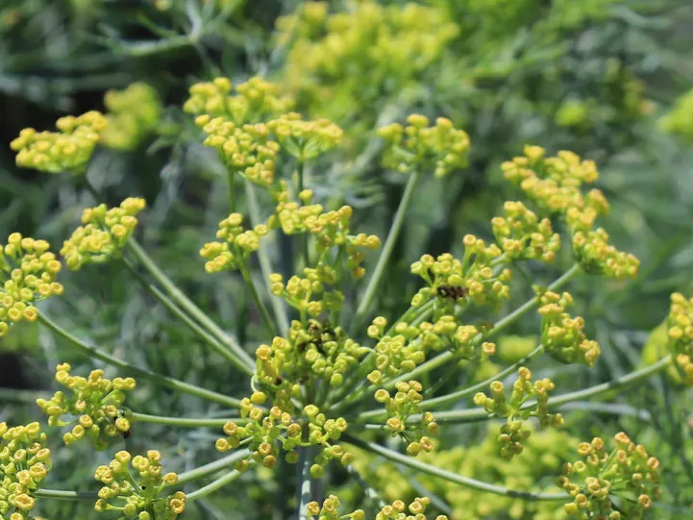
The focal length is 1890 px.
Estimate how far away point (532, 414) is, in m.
0.331
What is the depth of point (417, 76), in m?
0.419
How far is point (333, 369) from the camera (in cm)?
32.5
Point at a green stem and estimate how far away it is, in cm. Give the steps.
Position in the image: (456, 476)
Edges: (342, 438), (564, 501)
Span in the image = √((564 - 342)² + (501 - 438)²) = 231 px
Physical span ≈ 4.1 cm
Distance from the camera = focal length · physical span / span in the image = 1890 · 4.1 / 231 = 33.5 cm
